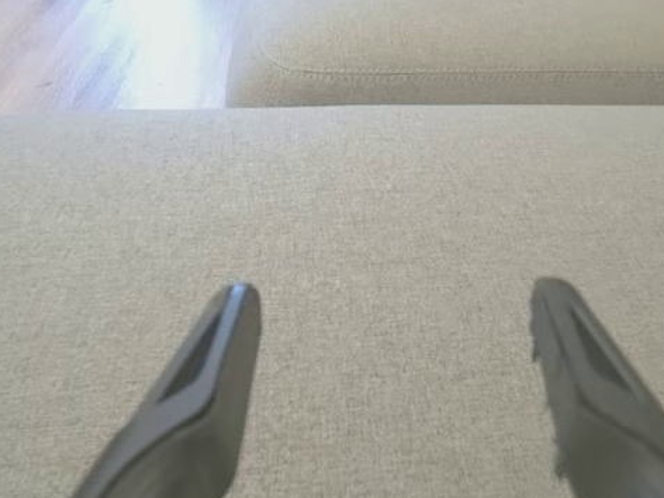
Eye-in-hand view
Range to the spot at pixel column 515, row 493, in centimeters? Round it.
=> 22
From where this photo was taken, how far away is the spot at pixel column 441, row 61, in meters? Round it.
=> 0.64
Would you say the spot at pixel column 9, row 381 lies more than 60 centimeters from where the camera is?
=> No
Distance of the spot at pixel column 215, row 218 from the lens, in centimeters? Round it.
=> 34
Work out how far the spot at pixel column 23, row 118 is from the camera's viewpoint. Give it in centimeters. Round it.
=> 47
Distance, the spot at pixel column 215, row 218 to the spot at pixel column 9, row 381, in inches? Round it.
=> 5
